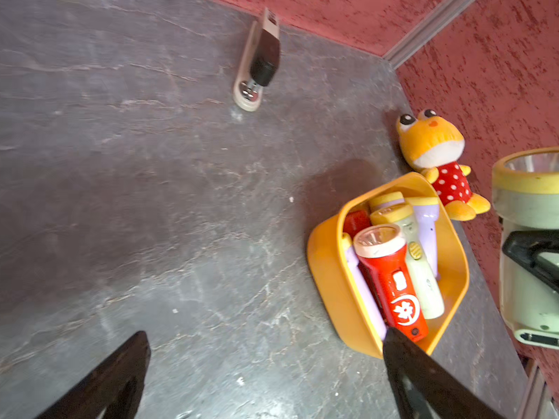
The picture puts pixel (x=416, y=289) at a depth of 26.3 centimetres.
The straight-line distance between the orange storage box near (x=333, y=283) and the red flashlight near (x=390, y=283) is 5.7 centimetres.
Between the red flashlight near (x=390, y=283) and the orange plush toy near (x=434, y=152), the one that comes first in depth is the red flashlight.
Relative to the camera, pixel (x=408, y=43) sits at a depth of 59.7 centimetres.
From the viewpoint of this photo, pixel (x=485, y=247) is 57.2 centimetres away.
Out of the grey-black stapler near (x=257, y=69) and pixel (x=346, y=144), the one further from the camera is pixel (x=346, y=144).
Looking at pixel (x=22, y=163) and pixel (x=524, y=137), the camera sits closer to pixel (x=22, y=163).
